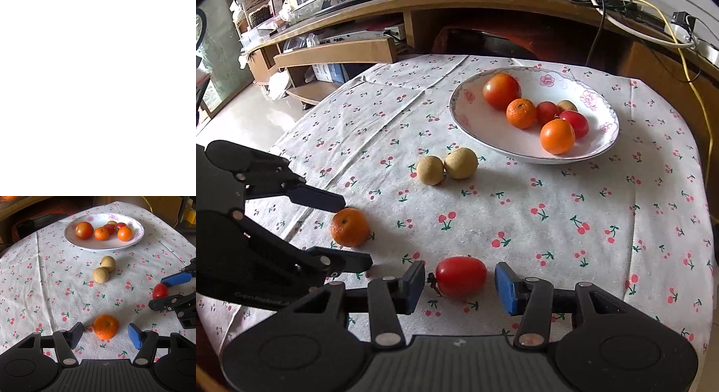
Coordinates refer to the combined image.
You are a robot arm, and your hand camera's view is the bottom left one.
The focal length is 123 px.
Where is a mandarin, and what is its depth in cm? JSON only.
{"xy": [106, 327], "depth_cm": 13.8}
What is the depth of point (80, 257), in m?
0.239
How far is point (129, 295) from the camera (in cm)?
19.4
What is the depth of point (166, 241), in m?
0.273
